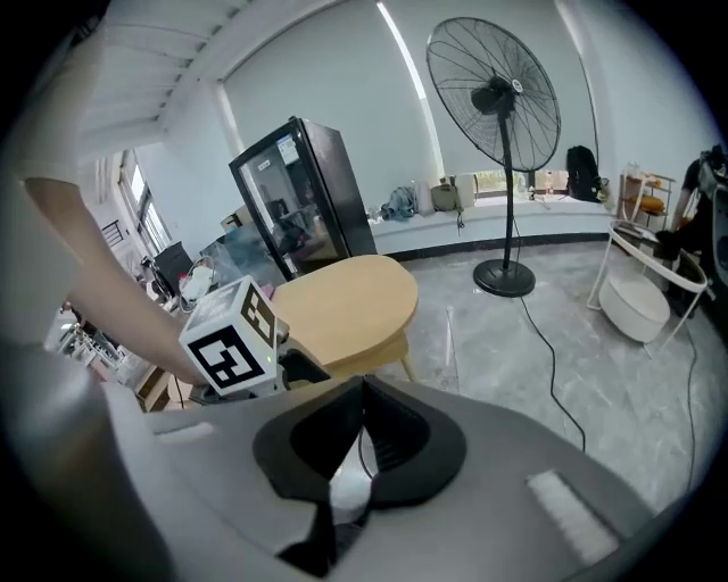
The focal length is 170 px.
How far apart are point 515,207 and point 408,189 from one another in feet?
2.861

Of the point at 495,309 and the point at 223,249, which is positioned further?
the point at 223,249

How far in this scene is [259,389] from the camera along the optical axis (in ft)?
0.447

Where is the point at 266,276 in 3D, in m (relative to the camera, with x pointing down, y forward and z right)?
(-0.155, 1.594, -0.990)

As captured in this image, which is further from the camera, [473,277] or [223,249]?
[223,249]

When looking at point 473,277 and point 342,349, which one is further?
point 473,277

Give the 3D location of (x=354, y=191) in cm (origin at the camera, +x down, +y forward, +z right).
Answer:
(-54.1, 84.8, -5.9)

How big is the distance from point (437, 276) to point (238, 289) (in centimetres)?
124.4

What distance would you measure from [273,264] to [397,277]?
1596 mm

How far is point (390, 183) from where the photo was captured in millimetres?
1331

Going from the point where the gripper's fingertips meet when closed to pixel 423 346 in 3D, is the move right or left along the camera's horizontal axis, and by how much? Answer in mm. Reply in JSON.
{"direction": "right", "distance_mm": 293}

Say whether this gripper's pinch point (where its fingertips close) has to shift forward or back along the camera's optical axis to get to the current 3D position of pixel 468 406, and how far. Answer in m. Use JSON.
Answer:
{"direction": "back", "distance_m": 0.044}

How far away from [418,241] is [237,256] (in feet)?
5.155

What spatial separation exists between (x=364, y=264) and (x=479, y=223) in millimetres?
1114

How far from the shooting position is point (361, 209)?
3.030 ft

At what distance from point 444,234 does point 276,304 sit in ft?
4.215

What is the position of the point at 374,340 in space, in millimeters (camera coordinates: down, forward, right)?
(100, 350, 20)

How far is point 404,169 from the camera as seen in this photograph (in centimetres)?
124.1

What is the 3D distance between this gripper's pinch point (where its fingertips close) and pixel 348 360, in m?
0.252

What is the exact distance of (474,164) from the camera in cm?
104.8

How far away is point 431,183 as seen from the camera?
1262 mm

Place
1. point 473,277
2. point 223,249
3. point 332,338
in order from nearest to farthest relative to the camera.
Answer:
1. point 332,338
2. point 473,277
3. point 223,249

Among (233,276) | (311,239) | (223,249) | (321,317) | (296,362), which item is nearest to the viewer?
(296,362)

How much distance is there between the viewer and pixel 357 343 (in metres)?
0.356

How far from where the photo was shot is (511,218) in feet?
2.458

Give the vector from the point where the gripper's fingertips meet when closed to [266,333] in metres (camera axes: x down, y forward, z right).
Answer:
(-0.014, 0.041, -0.086)

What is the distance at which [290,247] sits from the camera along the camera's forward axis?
2.602ft
